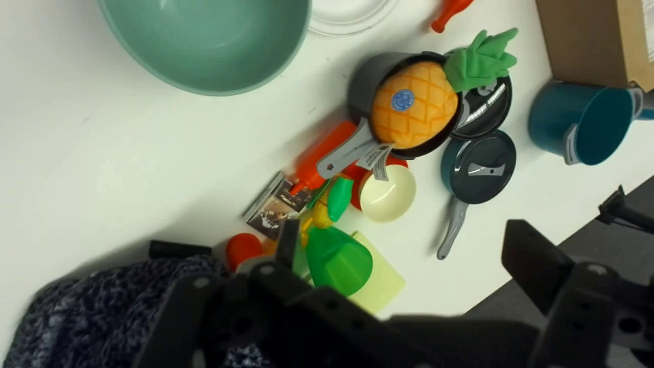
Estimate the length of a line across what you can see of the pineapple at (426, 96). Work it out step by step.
True size ≈ 15.6 cm
Edges: (374, 131), (507, 43)
Size in the image = √((507 - 374)² + (131 - 43)²) = 159 px
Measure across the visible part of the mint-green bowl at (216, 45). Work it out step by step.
True size ≈ 14.1 cm
Edges: (124, 47), (299, 47)
Size in the image = 299 - 124 = 175 px
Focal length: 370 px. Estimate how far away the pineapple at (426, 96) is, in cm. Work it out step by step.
Depth = focal length × true size / size in the image = 370 × 15.6 / 159 = 36.3 cm
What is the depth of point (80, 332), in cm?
38.3
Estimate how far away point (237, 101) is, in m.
0.415
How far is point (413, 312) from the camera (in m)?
0.622
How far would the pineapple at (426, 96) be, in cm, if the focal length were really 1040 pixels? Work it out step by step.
Depth = focal length × true size / size in the image = 1040 × 15.6 / 159 = 102.0 cm
